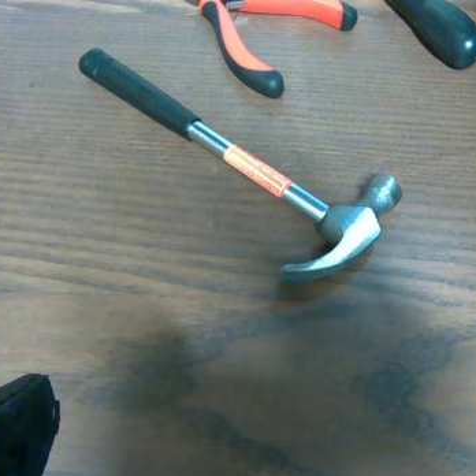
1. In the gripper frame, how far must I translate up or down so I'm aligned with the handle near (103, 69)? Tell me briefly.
Go 5.4 centimetres up.
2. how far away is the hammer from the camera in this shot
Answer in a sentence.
The z-distance from the camera to the hammer is 18.2 centimetres.
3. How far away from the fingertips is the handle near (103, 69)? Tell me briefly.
Distance from the fingertips to the handle near (103, 69): 20.8 centimetres.
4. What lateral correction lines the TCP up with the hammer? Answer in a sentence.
Measured sideways from the fingers, the position of the hammer is 3.1 centimetres right.
